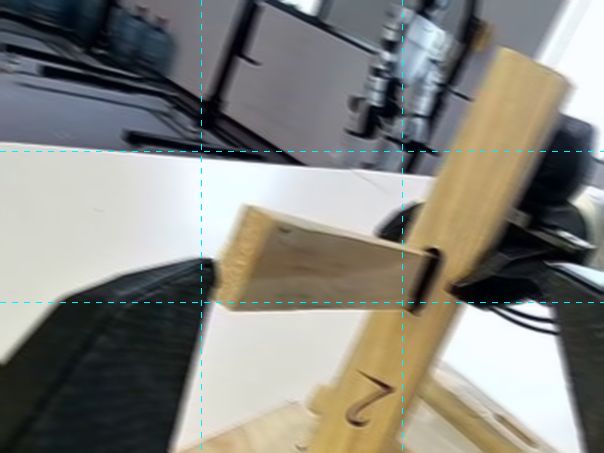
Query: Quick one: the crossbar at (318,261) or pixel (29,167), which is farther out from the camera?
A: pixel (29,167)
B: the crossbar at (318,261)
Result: A
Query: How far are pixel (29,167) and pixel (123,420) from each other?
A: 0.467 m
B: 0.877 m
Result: A
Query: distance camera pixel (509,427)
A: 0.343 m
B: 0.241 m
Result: A
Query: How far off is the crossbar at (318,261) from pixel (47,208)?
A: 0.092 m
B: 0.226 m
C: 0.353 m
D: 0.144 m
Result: C
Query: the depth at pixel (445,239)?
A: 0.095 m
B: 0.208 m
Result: B
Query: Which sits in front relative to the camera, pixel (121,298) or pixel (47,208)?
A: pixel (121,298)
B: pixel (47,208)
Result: A
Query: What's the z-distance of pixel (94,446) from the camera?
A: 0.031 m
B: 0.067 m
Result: B
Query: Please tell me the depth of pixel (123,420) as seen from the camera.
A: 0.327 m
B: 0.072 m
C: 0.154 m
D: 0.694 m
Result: B
